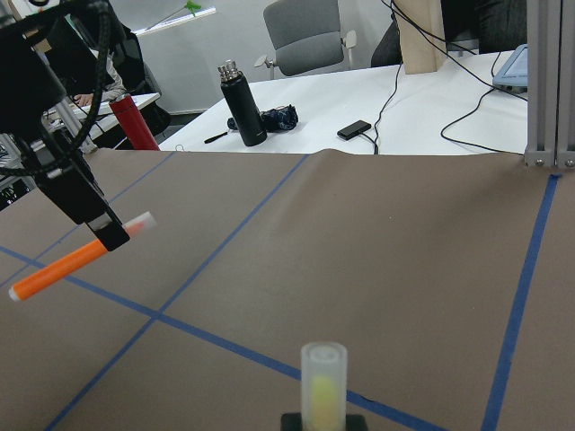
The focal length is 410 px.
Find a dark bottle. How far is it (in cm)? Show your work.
Location: (236, 92)
Edges: (225, 64), (257, 144)
Apparent size = sqrt((257 - 225)^2 + (144 - 64)^2) = 86 px
Actual size: about 22.4 cm
Distance = focal length * actual size / apparent size = 410 * 22.4 / 86 = 106.8 cm
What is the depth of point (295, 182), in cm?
70.8
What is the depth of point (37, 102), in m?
0.286
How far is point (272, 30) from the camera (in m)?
2.468
